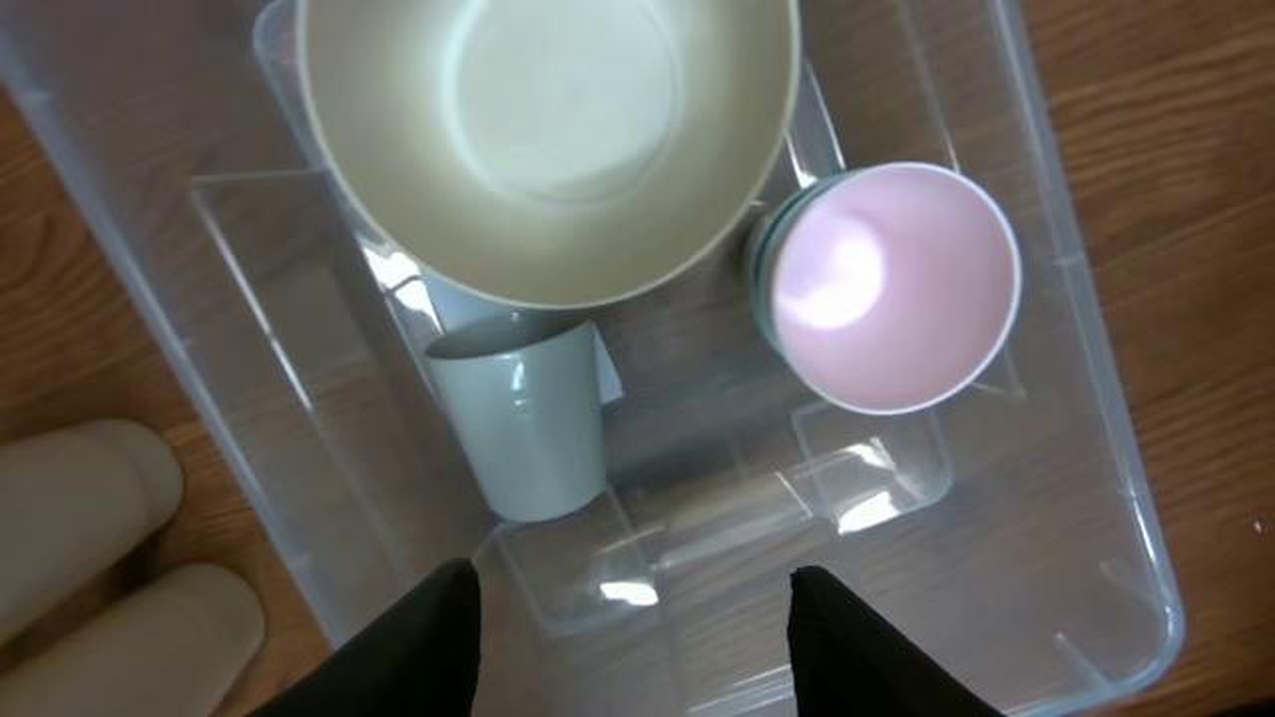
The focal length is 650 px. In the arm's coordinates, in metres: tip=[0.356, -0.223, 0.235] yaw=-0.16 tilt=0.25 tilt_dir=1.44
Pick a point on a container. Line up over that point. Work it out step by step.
Container: pixel (967, 504)
Where the gripper would land: (641, 332)
Gap right in the picture ~ 0.178 m
Gap up in the picture ~ -0.094 m
Picture right, in the arm's axes = (cos(yaw), sin(yaw)) = (cos(-0.16), sin(-0.16)) = (0.987, -0.159)
Picture up, in the arm's axes = (-sin(yaw), cos(yaw)) = (0.159, 0.987)
Move = gap right * picture right + gap up * picture up = 0.178 * (0.987, -0.159) + (-0.094) * (0.159, 0.987) = (0.161, -0.121) m
Goal = tip + move = (0.356, -0.223) + (0.161, -0.121) = (0.517, -0.344) m
Distance to move = sqrt(0.161**2 + (-0.121)**2) = 0.201 m
Lined up already (within 0.02 m)? 0.201 >= 0.02, so no
